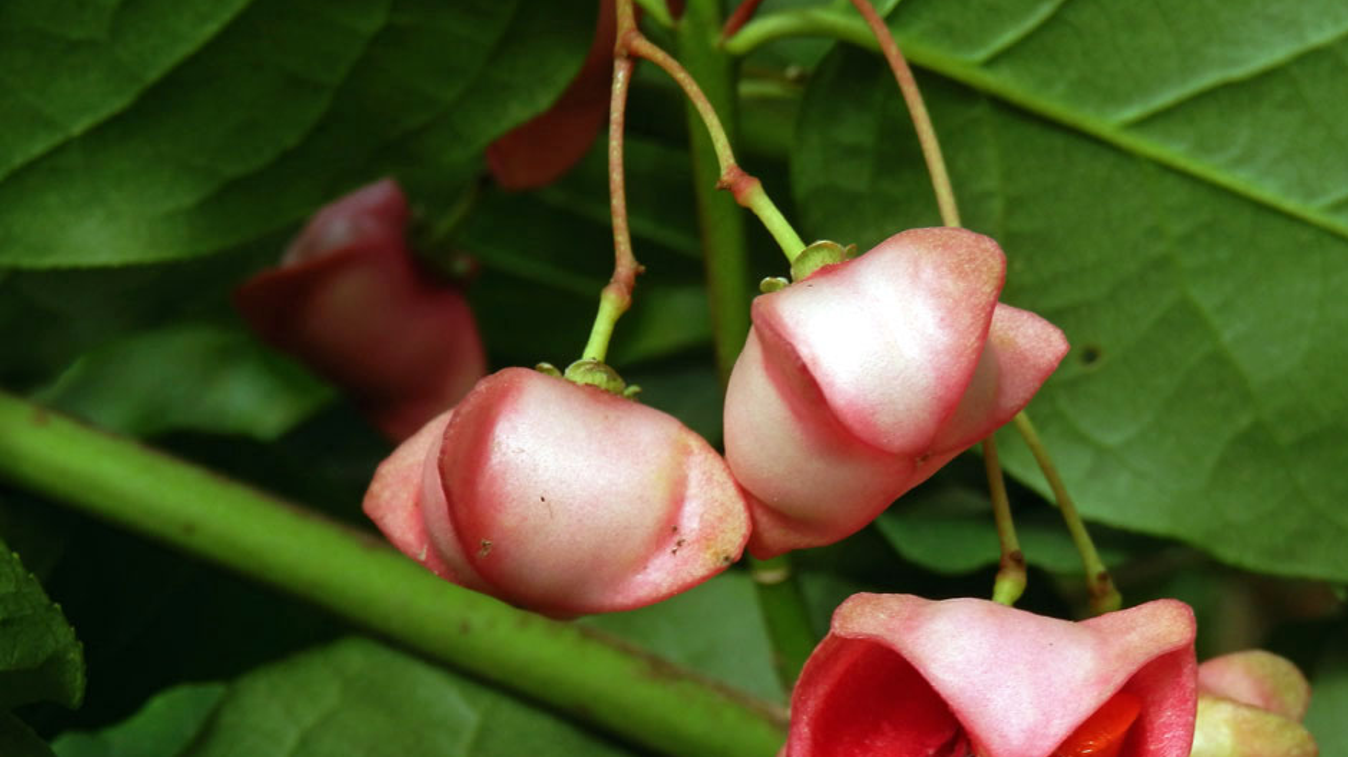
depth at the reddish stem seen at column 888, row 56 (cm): 10.1
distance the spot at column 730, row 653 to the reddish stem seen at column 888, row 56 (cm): 4.0
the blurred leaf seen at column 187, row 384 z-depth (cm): 14.2
